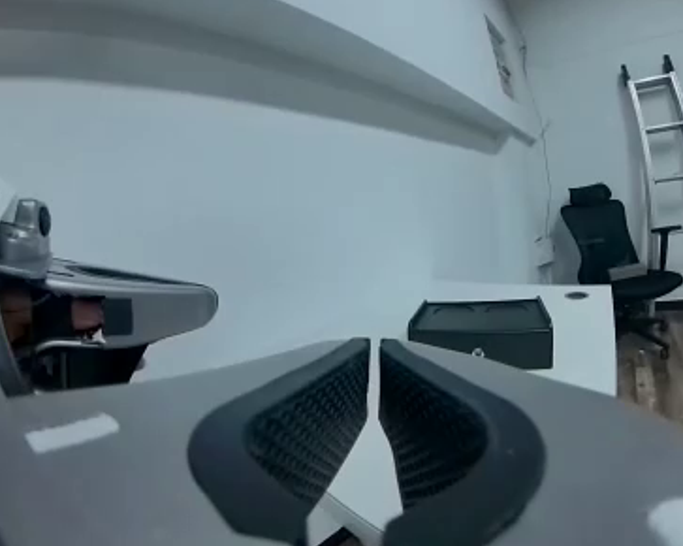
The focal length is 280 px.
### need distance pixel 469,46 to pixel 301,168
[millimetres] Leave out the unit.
1117

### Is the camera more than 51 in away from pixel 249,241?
nope

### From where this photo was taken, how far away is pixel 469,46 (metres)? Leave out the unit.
0.983

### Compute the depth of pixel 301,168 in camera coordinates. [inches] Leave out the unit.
26.5

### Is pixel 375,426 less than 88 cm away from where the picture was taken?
yep

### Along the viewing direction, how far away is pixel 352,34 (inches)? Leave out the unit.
20.7

